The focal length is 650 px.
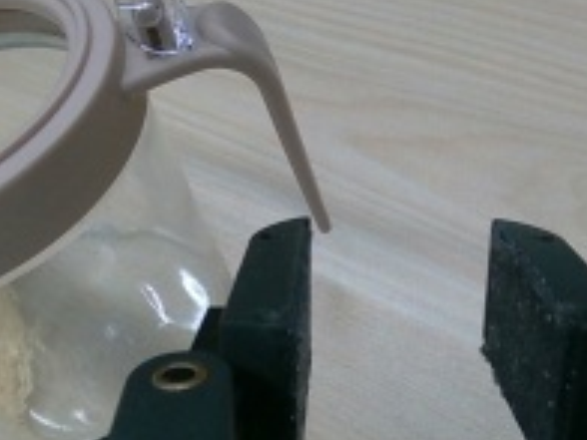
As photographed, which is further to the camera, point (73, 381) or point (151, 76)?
point (73, 381)

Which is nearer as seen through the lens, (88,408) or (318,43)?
(88,408)

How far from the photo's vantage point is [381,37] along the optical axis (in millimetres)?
264

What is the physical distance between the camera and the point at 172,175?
23.0 centimetres

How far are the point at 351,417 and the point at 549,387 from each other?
0.10m

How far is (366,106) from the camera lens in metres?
0.24

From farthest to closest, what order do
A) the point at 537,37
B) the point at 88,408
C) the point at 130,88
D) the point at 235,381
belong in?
the point at 537,37 → the point at 88,408 → the point at 130,88 → the point at 235,381

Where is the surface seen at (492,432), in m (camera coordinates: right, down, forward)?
(0.050, 0.053, 0.159)

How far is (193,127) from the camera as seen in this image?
249 mm

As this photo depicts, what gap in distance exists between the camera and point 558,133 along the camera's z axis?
0.22 metres

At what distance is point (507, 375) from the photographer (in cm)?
9.4

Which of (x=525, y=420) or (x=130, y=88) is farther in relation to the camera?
(x=130, y=88)

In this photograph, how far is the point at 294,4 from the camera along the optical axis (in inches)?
11.37

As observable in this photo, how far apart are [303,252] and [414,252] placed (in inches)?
4.15

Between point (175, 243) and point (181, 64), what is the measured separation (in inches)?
3.68

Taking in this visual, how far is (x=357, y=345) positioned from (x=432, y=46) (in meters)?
0.13

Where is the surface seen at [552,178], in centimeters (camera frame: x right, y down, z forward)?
(8.4, -1.4, 20.4)

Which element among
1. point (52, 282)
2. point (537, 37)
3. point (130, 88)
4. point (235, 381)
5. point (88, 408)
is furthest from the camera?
point (537, 37)

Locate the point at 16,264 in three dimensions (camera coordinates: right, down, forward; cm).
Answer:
(-4.6, 0.8, 11.3)

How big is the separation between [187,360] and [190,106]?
0.19 m

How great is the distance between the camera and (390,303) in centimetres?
18.6

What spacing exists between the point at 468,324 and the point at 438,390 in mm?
22

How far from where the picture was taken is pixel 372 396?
0.17m
